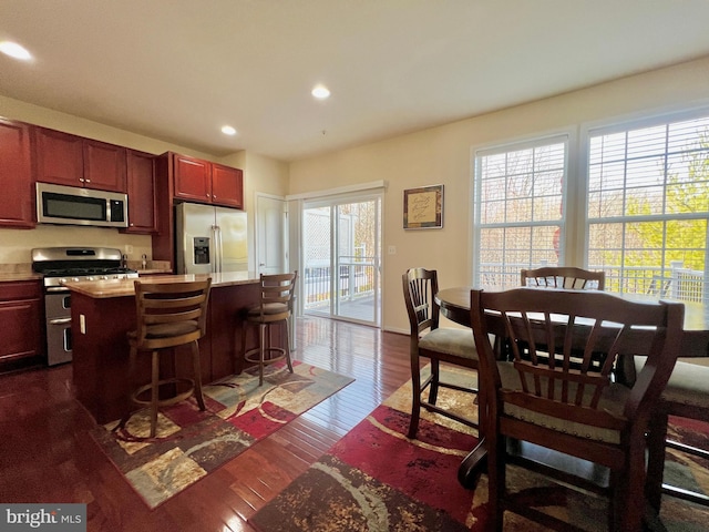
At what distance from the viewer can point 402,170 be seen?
395 cm

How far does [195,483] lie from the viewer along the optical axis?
141 cm

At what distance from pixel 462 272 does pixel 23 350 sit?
14.8 ft

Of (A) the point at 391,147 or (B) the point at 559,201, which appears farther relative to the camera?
(A) the point at 391,147

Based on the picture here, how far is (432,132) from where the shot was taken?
12.1 feet

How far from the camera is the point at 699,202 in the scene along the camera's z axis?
241 cm

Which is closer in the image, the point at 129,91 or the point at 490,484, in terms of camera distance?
the point at 490,484

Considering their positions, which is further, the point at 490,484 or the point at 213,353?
the point at 213,353

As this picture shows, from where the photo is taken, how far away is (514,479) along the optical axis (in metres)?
1.46

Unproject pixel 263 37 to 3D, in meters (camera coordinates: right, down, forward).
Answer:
(-0.66, -1.66, 2.14)

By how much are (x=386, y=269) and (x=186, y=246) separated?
264 cm

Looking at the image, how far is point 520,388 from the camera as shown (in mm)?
1256

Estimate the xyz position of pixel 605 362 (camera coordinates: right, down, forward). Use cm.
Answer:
(79, 30, 92)

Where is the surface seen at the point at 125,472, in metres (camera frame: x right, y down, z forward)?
(-1.14, 1.03, 1.47)

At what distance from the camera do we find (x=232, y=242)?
423 cm

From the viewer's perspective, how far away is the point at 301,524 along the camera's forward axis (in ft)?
3.95

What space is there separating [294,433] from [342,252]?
322 cm

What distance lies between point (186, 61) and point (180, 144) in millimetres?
2252

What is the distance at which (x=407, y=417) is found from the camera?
1.98 m

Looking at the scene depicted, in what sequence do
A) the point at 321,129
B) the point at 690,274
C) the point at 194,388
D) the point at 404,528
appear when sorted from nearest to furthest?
the point at 404,528
the point at 194,388
the point at 690,274
the point at 321,129

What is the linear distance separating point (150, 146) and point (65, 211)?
1.39m

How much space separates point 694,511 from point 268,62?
12.0 ft

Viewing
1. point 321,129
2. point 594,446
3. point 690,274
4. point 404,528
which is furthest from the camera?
point 321,129
